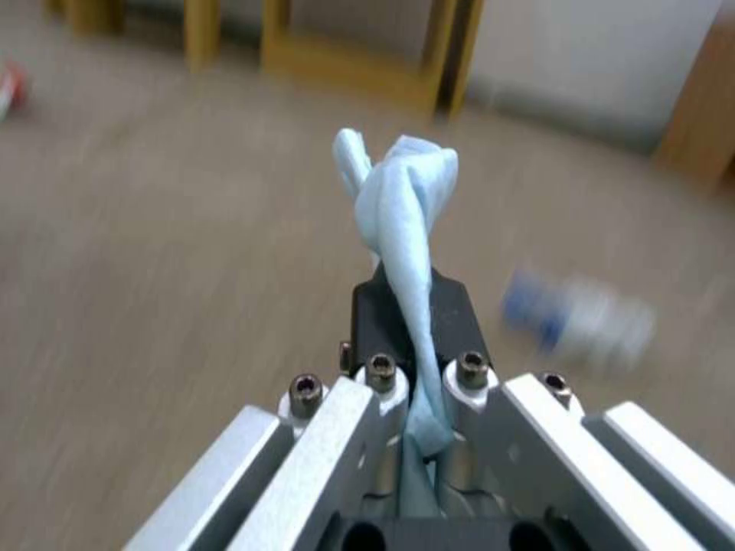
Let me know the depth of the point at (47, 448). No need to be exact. Depth: 0.3 metres.
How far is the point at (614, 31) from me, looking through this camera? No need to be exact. It's 1.5 metres away.
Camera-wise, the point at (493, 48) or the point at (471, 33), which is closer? Looks like the point at (471, 33).
